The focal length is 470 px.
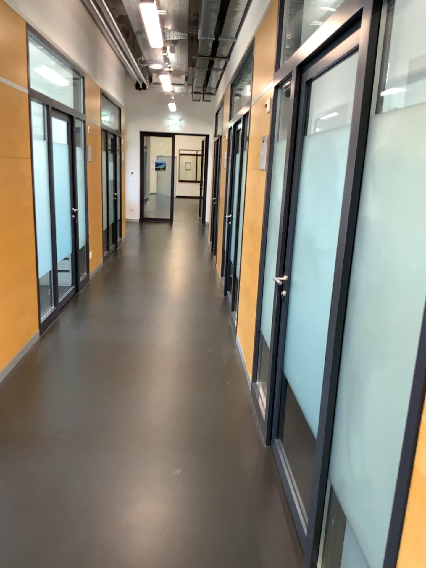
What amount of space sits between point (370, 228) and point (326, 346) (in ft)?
1.51

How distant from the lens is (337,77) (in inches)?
129

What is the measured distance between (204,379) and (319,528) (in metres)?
1.84

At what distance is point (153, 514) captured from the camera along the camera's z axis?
84.8 inches

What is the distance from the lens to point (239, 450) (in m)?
2.67

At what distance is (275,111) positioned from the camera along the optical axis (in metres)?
2.47

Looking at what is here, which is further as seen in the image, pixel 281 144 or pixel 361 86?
pixel 281 144

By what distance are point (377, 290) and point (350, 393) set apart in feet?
1.20

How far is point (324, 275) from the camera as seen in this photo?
188 cm

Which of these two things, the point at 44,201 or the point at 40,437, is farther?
the point at 44,201

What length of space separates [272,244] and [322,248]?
2.26ft

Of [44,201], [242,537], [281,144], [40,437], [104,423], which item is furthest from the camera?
[44,201]

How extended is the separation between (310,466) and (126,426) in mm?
1182

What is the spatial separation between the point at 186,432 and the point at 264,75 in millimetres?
2555

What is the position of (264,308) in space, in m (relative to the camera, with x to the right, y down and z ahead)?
(0.35, 0.21, 3.18)

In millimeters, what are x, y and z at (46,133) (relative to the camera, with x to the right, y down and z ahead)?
(-1531, -1338, 4352)

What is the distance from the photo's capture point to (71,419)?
2.90 meters

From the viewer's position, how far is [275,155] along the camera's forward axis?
251 centimetres

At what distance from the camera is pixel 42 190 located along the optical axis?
4.25m

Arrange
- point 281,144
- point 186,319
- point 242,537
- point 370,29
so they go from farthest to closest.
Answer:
1. point 186,319
2. point 281,144
3. point 242,537
4. point 370,29

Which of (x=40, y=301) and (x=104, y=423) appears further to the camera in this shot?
(x=40, y=301)

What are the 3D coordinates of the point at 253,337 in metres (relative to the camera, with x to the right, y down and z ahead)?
(0.32, 0.46, 3.65)

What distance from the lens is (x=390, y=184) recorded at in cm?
131
